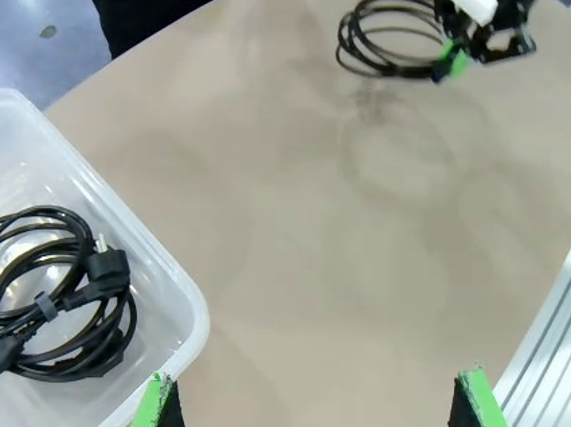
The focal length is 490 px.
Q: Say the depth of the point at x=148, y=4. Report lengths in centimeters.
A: 81.1 centimeters.
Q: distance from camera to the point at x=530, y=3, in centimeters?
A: 39.8 centimeters.
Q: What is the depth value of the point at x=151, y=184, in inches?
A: 20.1 inches.
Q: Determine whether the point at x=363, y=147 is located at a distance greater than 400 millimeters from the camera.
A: Yes.
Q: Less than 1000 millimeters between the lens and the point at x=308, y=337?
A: Yes.
